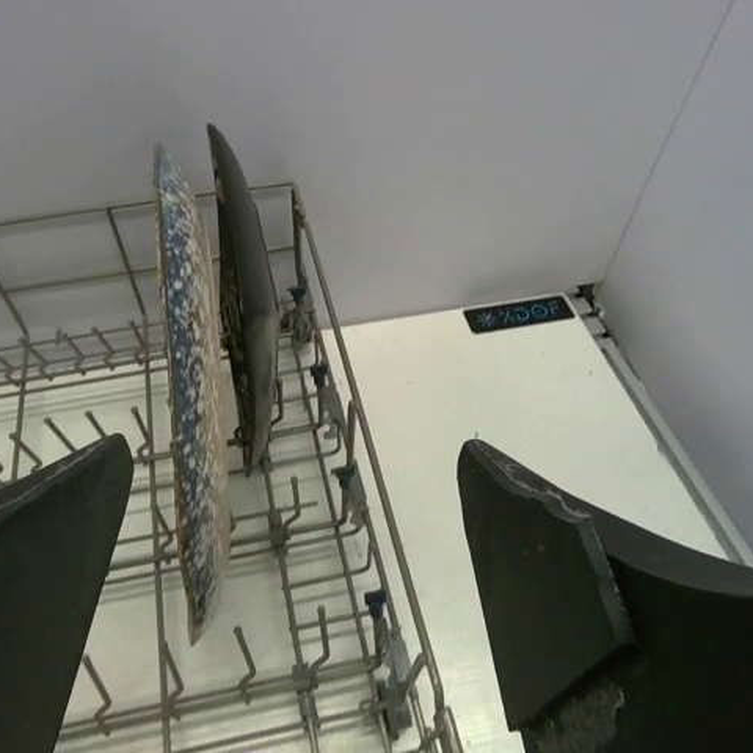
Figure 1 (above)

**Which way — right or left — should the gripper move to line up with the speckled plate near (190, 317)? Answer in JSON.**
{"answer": "left"}

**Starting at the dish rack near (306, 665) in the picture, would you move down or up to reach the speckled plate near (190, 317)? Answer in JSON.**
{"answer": "up"}

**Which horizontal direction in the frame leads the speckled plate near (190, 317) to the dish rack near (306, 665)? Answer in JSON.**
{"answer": "right"}

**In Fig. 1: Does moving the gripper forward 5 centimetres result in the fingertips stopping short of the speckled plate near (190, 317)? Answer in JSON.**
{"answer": true}

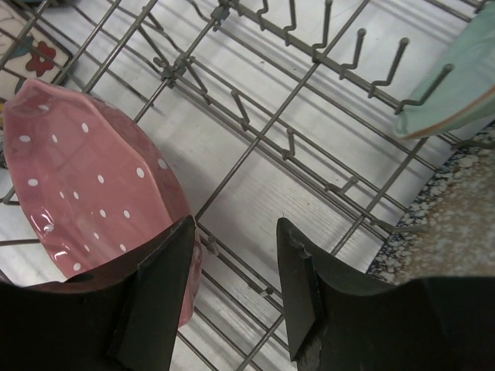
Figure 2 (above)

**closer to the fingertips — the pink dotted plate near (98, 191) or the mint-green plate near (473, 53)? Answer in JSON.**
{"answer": "pink dotted plate"}

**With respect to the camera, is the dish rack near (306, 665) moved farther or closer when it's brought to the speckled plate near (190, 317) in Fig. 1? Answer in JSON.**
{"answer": "closer"}

